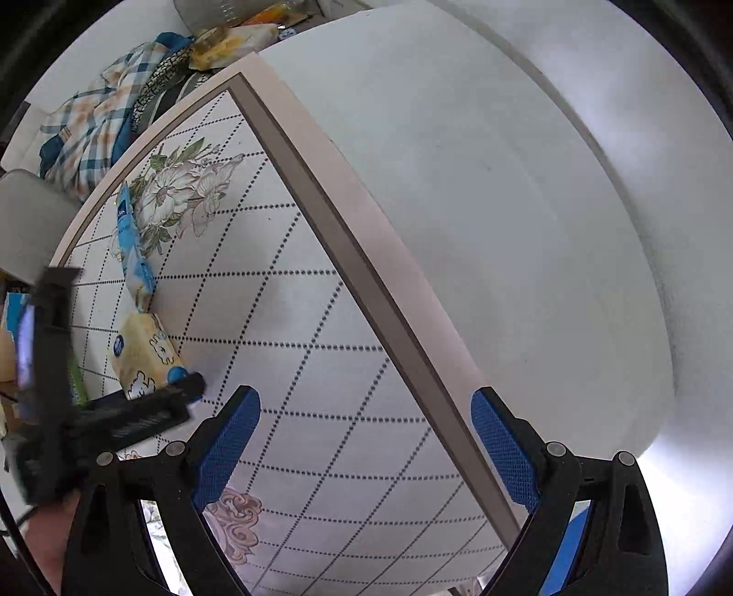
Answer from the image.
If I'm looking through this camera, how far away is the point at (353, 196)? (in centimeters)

Approximately 20.8 cm.

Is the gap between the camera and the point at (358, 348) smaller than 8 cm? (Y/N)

N

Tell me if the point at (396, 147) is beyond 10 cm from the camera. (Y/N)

Y

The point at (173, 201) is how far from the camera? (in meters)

About 0.217 m.

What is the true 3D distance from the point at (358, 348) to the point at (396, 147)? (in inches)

It comes to 6.6 in.

